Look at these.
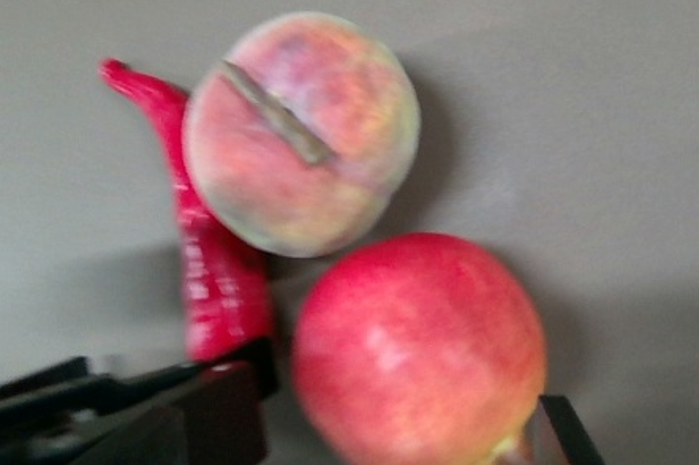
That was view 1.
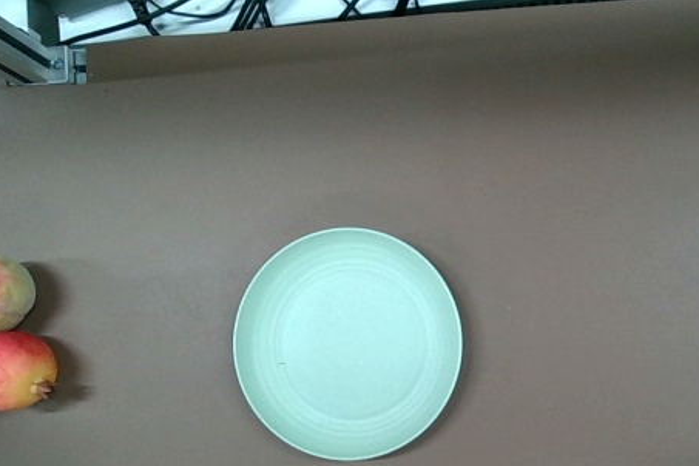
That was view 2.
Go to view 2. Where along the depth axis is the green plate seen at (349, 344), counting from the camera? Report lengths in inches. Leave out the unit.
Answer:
23.6
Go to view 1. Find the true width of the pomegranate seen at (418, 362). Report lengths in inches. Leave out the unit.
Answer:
2.9
